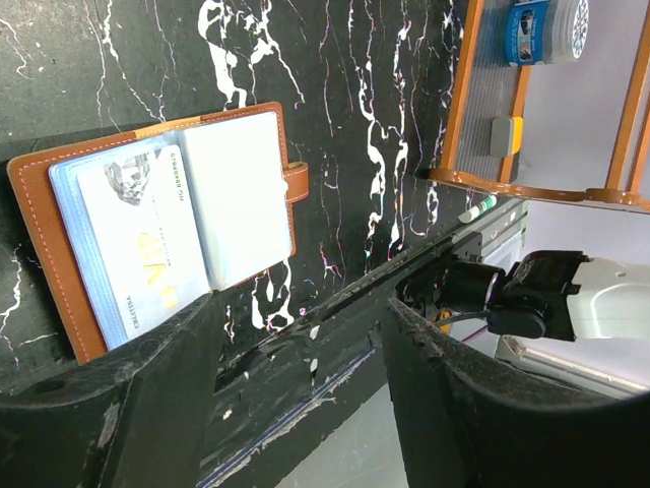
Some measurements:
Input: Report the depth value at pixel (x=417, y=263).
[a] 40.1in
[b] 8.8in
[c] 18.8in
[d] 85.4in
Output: c
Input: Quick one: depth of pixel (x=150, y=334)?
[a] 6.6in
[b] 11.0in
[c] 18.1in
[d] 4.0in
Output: d
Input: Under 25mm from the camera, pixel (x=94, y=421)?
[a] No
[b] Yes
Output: a
